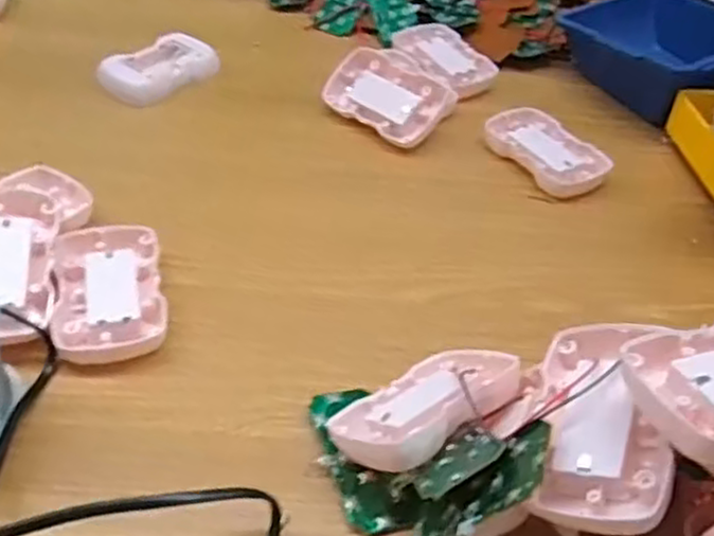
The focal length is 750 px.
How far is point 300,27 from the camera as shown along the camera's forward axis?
657 mm

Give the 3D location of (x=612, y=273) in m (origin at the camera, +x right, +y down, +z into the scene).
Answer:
(0.157, 0.004, 0.462)

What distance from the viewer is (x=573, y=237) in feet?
1.58

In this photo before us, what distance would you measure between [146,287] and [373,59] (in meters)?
0.27

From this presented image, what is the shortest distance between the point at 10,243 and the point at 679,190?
42.8 cm

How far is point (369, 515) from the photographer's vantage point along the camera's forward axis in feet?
1.07

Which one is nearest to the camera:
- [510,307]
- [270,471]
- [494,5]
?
[270,471]

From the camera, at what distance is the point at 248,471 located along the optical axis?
337 millimetres

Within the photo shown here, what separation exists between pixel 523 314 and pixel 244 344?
161 mm

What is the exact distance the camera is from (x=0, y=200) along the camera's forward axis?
0.40 metres

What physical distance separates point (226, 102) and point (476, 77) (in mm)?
198

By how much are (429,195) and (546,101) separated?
163mm

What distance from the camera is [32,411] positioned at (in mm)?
344

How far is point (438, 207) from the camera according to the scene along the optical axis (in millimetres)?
494

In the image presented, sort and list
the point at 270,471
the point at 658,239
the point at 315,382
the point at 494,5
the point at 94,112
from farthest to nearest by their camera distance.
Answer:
the point at 494,5
the point at 94,112
the point at 658,239
the point at 315,382
the point at 270,471

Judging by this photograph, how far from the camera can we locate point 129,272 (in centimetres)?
40.2

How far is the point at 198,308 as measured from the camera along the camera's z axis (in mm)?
401

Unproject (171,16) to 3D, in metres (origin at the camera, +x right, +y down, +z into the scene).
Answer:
(-0.160, -0.216, 0.645)

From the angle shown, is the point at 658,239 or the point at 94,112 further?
the point at 94,112

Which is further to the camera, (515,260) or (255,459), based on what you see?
(515,260)

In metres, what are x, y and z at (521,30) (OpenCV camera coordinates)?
(0.143, -0.207, 0.654)

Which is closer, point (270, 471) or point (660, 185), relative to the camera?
point (270, 471)
